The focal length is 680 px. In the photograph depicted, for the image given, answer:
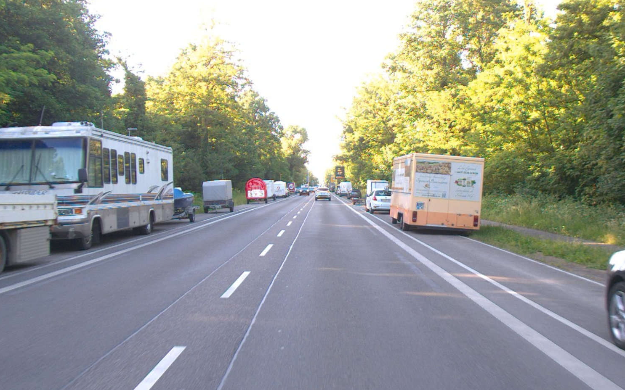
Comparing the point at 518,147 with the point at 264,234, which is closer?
the point at 264,234

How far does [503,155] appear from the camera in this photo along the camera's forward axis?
1500 inches

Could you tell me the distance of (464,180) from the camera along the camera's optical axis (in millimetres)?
23554

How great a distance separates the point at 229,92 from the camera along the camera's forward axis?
7776 cm

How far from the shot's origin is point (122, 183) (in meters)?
20.4

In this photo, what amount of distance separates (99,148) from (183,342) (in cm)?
1302

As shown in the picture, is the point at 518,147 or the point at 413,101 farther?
the point at 413,101

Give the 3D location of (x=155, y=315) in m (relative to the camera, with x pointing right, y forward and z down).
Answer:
(-1.87, 8.23, 1.38)

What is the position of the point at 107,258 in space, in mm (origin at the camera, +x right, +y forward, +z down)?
(-4605, 15490, 1352)

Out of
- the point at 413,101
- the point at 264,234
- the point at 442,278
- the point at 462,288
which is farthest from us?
the point at 413,101

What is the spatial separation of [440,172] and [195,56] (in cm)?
5256

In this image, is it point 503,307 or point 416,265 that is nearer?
point 503,307

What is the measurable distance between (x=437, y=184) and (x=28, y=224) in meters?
14.0

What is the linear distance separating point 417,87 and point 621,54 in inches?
1639

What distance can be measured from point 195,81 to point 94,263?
61.2 meters

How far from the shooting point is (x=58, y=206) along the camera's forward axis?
49.6 feet

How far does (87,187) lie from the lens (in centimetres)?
1743

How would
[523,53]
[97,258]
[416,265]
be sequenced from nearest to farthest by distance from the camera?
[416,265] < [97,258] < [523,53]

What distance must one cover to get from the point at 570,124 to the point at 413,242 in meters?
13.6

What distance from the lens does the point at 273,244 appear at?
1791 cm

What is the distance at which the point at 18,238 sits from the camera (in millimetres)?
13394

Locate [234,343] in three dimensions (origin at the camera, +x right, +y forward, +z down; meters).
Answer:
(-0.76, 6.73, 1.39)

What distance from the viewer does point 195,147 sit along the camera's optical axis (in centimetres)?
8043
